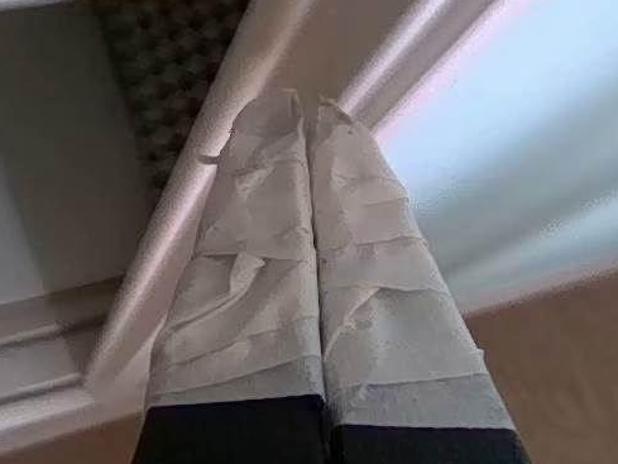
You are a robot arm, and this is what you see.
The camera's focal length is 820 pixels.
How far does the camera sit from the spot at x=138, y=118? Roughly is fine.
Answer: Somewhere near 25 inches.
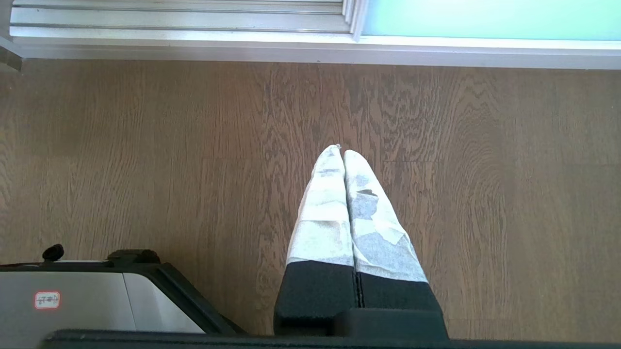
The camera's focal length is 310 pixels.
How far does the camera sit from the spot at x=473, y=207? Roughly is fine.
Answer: Somewhere near 25 inches.
